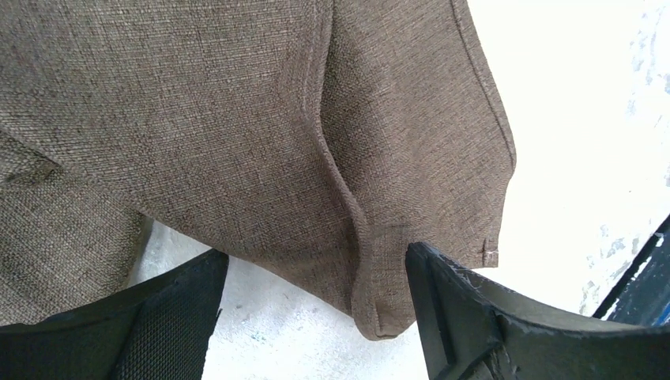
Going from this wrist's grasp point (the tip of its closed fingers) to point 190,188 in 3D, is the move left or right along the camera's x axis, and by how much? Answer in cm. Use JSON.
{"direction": "left", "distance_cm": 4.5}

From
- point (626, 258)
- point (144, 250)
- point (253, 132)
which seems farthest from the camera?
point (626, 258)

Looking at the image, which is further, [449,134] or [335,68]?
[449,134]

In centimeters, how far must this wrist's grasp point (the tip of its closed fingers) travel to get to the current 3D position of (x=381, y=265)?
2.9

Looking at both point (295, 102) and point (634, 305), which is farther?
point (634, 305)

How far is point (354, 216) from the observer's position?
0.463ft

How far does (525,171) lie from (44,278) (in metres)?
0.24

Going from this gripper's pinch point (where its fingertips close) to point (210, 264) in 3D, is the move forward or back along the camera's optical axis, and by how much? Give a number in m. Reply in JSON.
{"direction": "back", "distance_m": 0.023}

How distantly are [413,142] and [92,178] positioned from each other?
0.410 feet

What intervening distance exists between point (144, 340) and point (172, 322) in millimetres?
14

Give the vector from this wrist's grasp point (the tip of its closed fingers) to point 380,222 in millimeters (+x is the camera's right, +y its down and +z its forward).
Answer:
(26, -12, 3)

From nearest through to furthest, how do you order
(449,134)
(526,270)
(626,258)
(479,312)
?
(479,312) → (449,134) → (526,270) → (626,258)

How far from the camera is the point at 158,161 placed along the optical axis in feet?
0.37

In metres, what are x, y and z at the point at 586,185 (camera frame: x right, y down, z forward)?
(0.168, -0.005, 0.229)

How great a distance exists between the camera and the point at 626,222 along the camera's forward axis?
0.25 metres

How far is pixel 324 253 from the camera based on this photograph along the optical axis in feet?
0.48

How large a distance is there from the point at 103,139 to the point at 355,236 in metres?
0.10

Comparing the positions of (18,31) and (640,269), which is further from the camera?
(640,269)

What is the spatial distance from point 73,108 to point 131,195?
30 millimetres

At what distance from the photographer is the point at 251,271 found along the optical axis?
16.7 cm

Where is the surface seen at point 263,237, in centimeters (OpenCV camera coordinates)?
(-3.0, 1.8, 13.4)

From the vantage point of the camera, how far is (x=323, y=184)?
5.44 inches

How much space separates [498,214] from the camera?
0.622 feet

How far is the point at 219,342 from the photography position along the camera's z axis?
17.0cm

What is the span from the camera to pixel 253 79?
0.12m

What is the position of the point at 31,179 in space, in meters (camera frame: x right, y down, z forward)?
(-0.105, -0.005, 0.114)

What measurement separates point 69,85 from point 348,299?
131 mm
